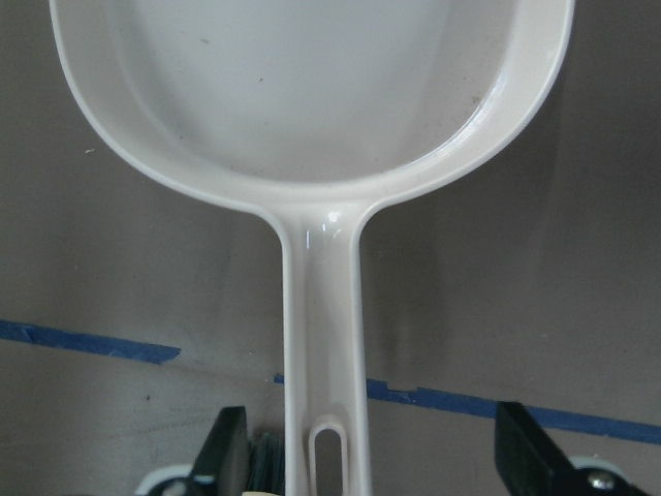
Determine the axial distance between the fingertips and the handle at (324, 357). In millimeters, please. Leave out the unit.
31
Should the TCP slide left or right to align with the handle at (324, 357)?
left
